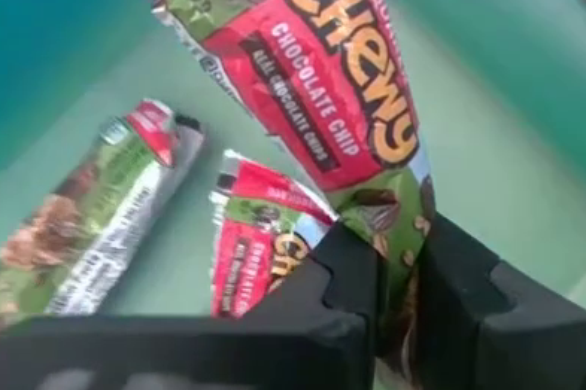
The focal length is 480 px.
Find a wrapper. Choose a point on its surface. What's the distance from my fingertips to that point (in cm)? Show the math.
Where the fingertips would meet: at (385, 232), depth ≈ 10.9 cm
Wrapper: at (61, 261), depth ≈ 14.7 cm
Ahead = object depth - fingertip depth = 14.7 - 10.9 = 3.8 cm
Right of the fingertips ≈ -9.6 cm
Down from the fingertips ≈ 1.5 cm
Distance = sqrt(ahead^2 + right^2 + down^2) = sqrt(3.8^2 + (-9.6)^2 + 1.5^2) = 10.4 cm
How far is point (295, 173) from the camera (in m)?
0.166
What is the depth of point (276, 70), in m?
0.069
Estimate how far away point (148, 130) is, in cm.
14.8
